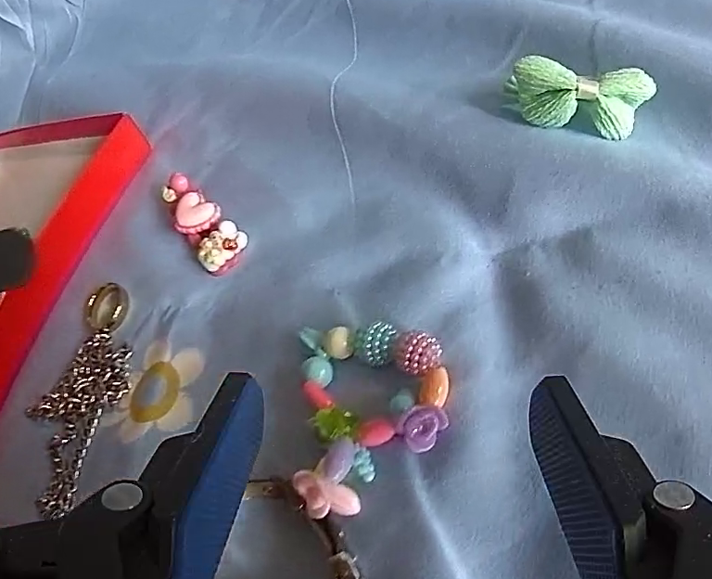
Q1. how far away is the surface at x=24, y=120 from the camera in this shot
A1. 0.428 m

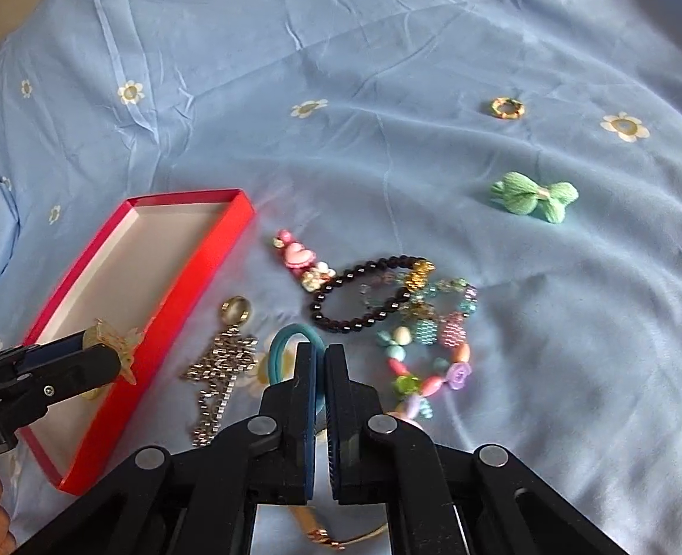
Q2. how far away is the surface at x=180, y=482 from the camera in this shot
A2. 0.064 m

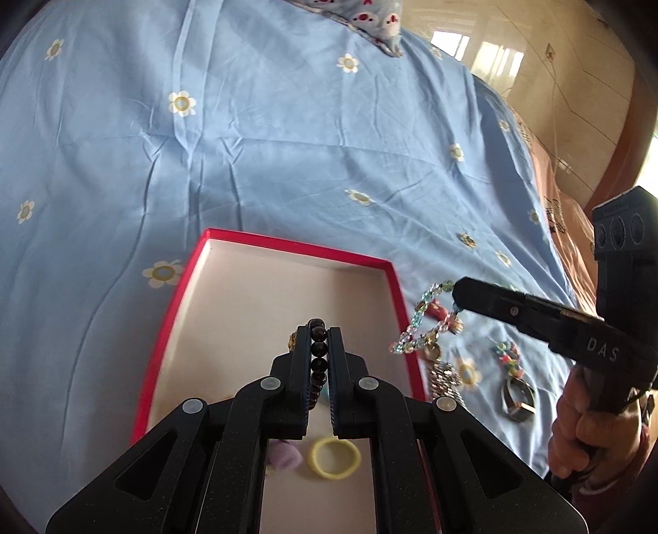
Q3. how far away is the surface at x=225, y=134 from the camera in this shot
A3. 0.337 m

